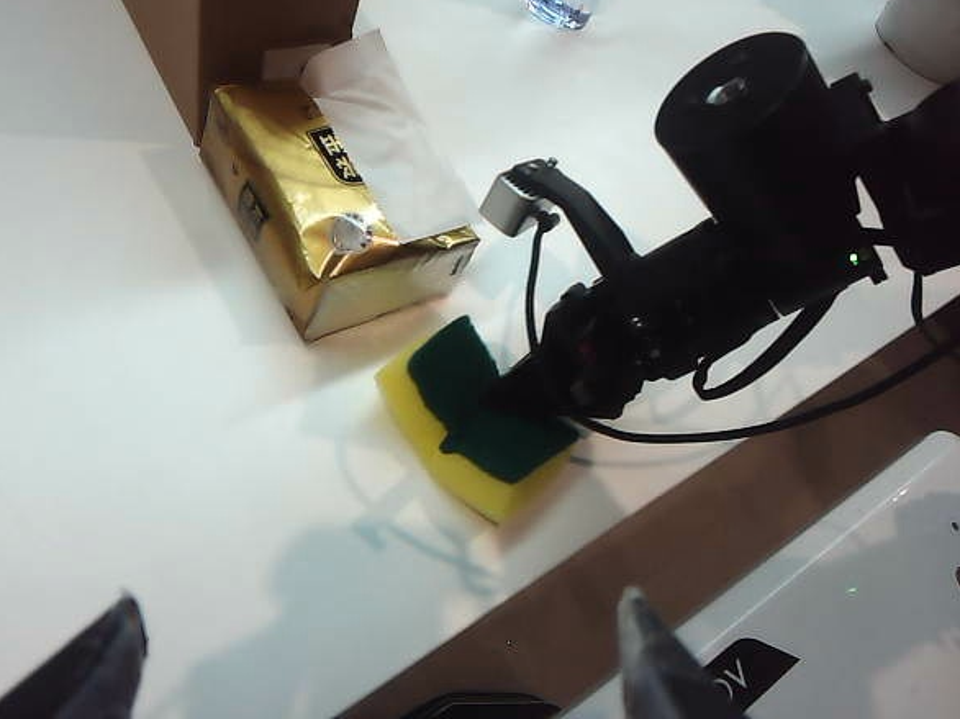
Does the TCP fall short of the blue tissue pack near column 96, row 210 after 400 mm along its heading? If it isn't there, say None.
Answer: None
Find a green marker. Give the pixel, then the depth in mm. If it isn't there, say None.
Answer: None
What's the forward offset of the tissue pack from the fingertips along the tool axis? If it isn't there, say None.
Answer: 289 mm
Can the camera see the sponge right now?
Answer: Yes
